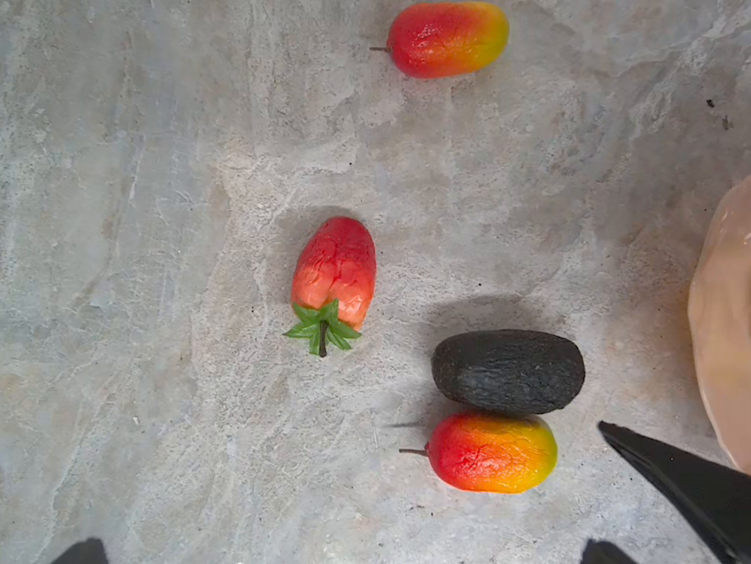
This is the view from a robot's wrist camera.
Query: Pick the avocado as your reference: is the strawberry at (334, 280) to the left or to the right in the frame?
Result: Left
Query: The direction from the strawberry at (334, 280) to the avocado in the image: down or up?
Result: Down
Query: Is the strawberry at (334, 280) too broad to fit between fingers with a 7.1 cm opening? Write 1 for yes and 0 for no.
Result: 0
